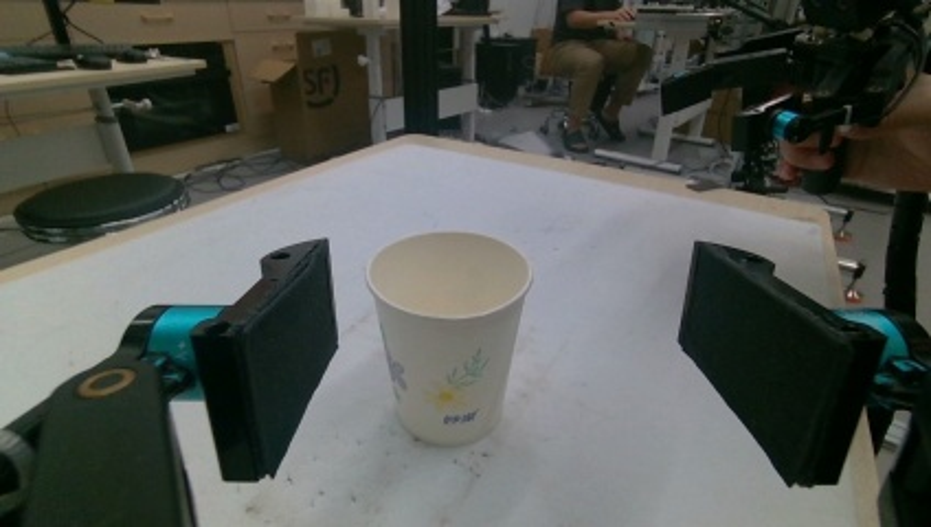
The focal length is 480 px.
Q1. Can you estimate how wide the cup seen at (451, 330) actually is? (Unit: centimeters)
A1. about 5.5cm

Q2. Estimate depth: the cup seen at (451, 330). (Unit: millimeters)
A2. about 177mm

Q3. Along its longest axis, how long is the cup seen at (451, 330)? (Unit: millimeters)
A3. about 99mm

